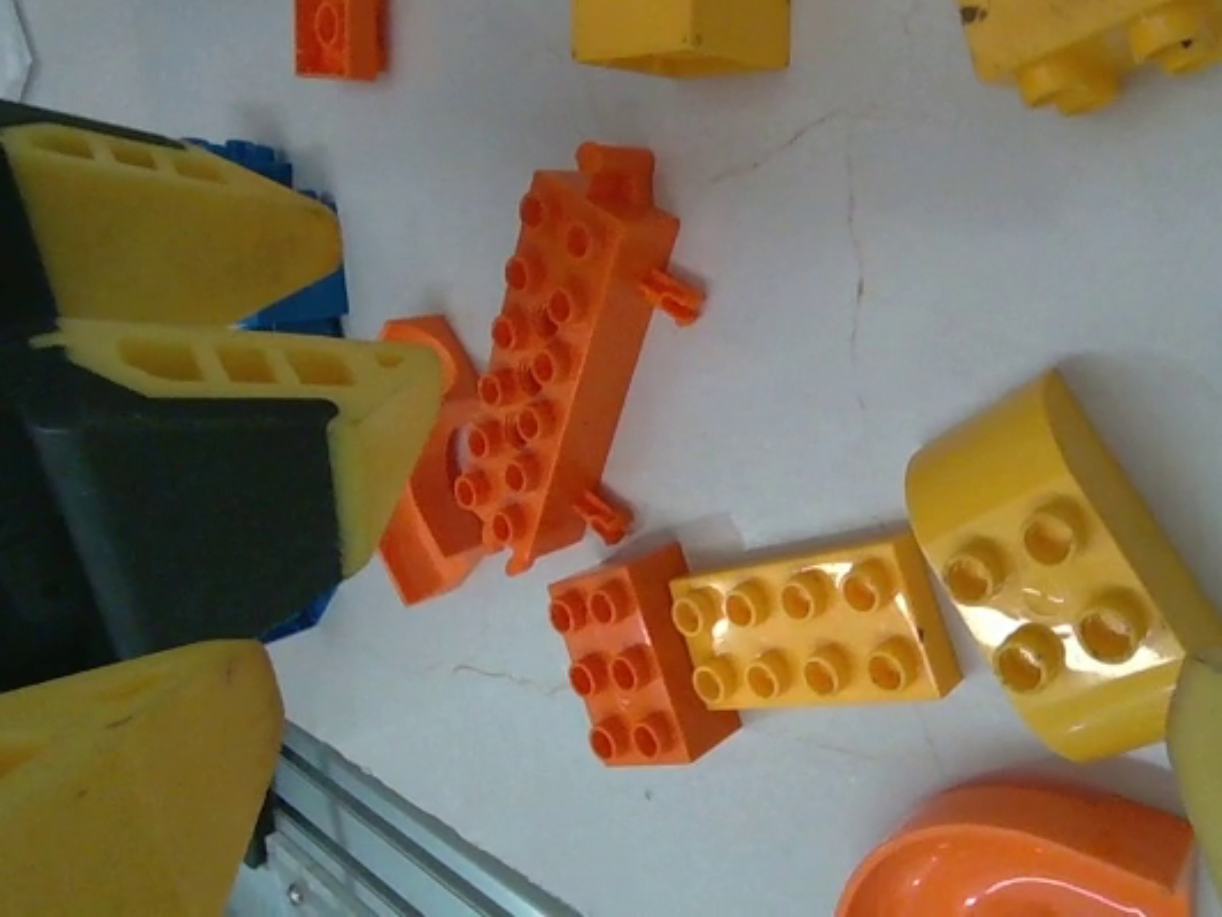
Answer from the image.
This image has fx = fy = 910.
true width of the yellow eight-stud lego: 3.3 cm.
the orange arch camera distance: 16.2 cm.
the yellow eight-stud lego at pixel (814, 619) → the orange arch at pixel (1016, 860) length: 5.7 cm.
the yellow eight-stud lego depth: 18.9 cm.
